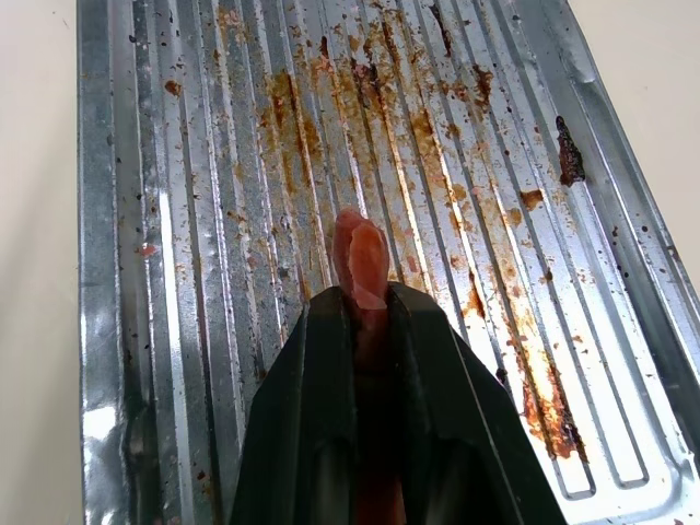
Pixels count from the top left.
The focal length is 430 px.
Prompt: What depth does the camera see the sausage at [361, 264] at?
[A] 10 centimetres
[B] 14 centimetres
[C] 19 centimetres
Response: [A]

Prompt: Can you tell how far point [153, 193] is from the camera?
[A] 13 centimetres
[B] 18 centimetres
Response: [A]

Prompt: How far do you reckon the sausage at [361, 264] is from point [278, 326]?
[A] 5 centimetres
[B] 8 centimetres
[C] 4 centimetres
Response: [C]

